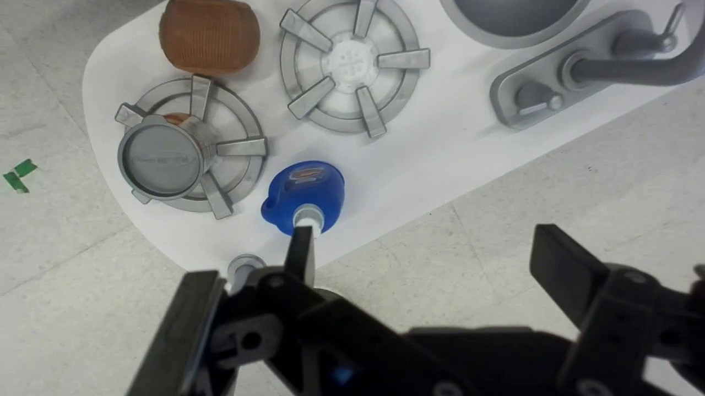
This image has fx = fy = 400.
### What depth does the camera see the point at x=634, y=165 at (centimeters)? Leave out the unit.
85.5

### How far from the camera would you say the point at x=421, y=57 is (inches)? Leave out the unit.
14.5

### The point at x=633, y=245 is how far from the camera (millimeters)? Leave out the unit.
918

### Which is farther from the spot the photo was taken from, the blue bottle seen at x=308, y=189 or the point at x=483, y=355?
blue bottle seen at x=308, y=189

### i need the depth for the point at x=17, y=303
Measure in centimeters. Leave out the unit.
91.6

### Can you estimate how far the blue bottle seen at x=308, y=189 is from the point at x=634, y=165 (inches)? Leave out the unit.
31.9

